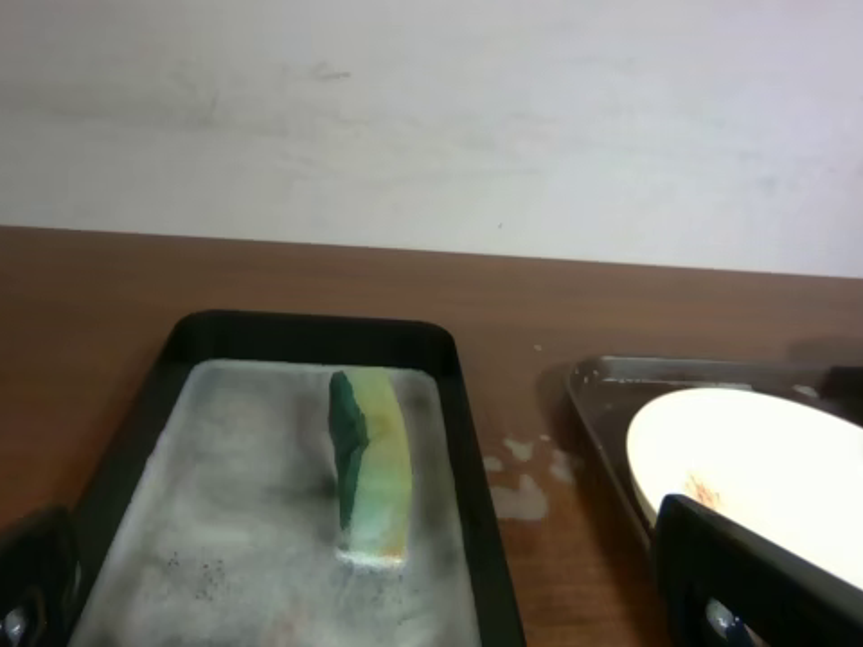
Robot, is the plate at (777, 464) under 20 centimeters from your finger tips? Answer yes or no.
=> no
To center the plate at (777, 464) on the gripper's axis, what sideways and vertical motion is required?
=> 10 inches right; 6 inches down
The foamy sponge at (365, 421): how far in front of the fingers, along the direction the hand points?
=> 7 inches
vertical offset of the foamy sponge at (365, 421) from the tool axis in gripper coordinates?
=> 4 inches down
